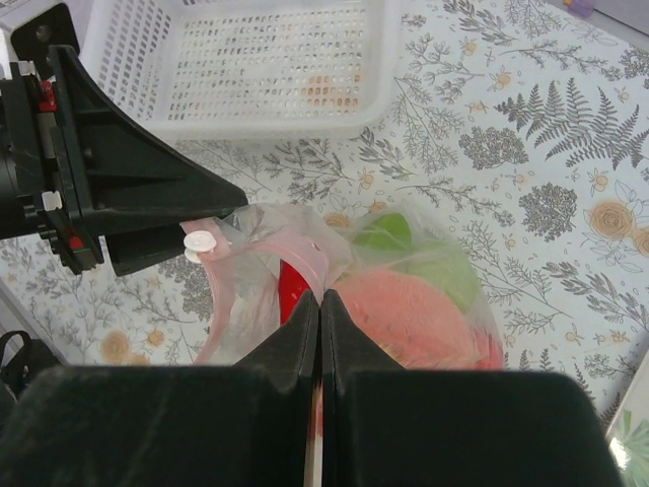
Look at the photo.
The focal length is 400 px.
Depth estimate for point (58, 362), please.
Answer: about 49.4 cm
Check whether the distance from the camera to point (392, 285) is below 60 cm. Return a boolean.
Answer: true
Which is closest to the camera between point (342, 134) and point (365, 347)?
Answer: point (365, 347)
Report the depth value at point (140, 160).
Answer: about 20.1 cm
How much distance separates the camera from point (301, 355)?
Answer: about 8.6 cm
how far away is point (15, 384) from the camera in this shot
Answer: about 45.5 cm
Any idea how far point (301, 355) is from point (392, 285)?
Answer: about 21.1 cm
